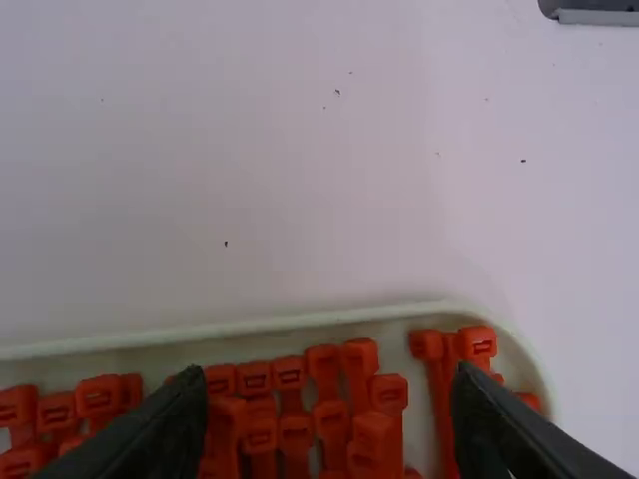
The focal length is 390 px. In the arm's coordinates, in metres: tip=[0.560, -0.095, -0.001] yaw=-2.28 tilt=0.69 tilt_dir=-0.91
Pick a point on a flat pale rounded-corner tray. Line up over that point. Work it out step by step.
Flat pale rounded-corner tray: pixel (300, 321)
Spot straight below the gripper: (323, 379)
Error right in the picture ≈ -0.007 m
Error up in the picture ≈ 0.015 m
Picture right, in the arm's axes = (cos(yaw), sin(yaw)) = (cos(-2.28), sin(-2.28)) = (-0.651, -0.759)
Picture up, in the arm's axes = (-sin(yaw), cos(yaw)) = (0.759, -0.651)
Move = error right × picture right + error up × picture up = -0.007 × (-0.651, -0.759) + 0.015 × (0.759, -0.651) = (0.016, -0.004) m
Goal = tip + move = (0.560, -0.095) + (0.016, -0.004) = (0.576, -0.099) m
Distance to move = √(0.016² + (-0.004)²) = 0.016 m
Lined up before moving (within 0.02 m)? 0.016 < 0.02, so yes
